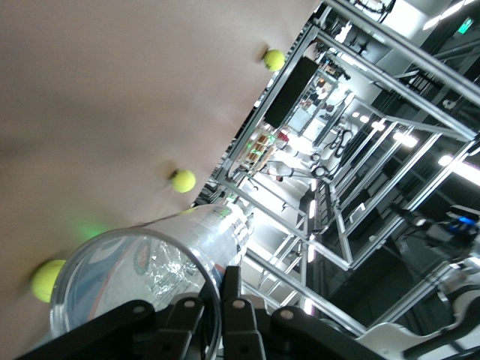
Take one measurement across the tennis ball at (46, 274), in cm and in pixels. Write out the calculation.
Actual size ≈ 5.9 cm
Edges: (37, 297), (52, 260)
Size in the image = √((52 − 37)² + (297 − 260)²) = 40 px
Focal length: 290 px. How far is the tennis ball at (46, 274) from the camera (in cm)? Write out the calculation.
Distance from the camera = focal length × actual size / size in the image = 290 × 5.9 / 40 = 42.8 cm
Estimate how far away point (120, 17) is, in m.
0.293
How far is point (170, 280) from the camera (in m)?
0.209
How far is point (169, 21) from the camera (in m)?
0.372
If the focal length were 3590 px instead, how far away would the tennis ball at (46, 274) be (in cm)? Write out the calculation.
Distance from the camera = focal length × actual size / size in the image = 3590 × 5.9 / 40 = 529.5 cm
